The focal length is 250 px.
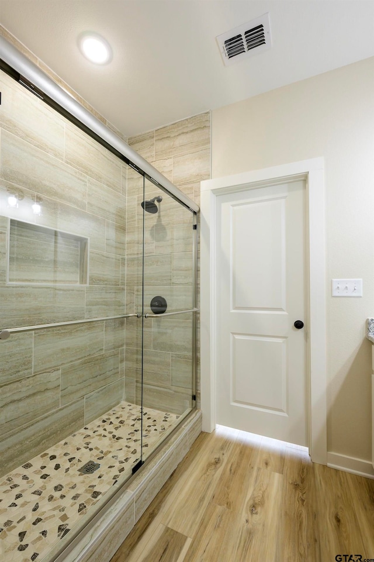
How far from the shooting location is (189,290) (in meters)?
1.92

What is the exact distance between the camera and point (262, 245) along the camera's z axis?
186cm

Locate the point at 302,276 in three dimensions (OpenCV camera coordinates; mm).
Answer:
(791, -28, 1731)

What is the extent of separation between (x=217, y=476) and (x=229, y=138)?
2287mm

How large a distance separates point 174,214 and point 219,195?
1.58 ft

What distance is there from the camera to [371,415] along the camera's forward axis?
147cm

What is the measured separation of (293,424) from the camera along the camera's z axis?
1728 millimetres

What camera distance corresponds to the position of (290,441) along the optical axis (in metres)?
1.74

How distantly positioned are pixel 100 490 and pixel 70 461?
31 centimetres

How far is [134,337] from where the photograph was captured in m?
1.59

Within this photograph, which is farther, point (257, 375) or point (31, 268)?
point (257, 375)

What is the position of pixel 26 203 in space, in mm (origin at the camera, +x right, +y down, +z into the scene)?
(-827, -401, 1302)

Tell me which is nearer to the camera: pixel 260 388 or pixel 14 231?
pixel 14 231

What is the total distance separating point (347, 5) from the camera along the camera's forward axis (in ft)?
4.23

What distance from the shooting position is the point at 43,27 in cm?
141

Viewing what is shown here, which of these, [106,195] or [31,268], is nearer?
[31,268]

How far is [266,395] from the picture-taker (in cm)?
182

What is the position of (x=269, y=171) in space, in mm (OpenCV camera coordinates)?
(582, -769, 1777)

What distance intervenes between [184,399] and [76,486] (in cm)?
85

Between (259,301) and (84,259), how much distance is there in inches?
48.5

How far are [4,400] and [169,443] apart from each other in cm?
95
